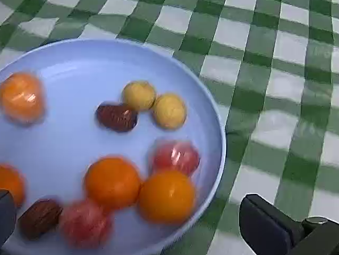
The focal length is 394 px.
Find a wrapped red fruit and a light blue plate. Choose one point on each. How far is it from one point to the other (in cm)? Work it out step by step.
Wrapped red fruit: at (86, 223), depth ≈ 23.1 cm
Light blue plate: at (69, 142), depth ≈ 29.3 cm
Gap in the image plane ≈ 4.7 cm
Depth gap = 29.3 - 23.1 = 6.2 cm
Total distance = √(gap in the image plane² + depth gap²) = √(4.7² + 6.2²) = 7.8 cm
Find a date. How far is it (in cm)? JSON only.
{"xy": [39, 217], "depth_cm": 23.9}
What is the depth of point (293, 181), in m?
0.269
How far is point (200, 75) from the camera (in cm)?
34.1
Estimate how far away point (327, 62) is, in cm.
34.4
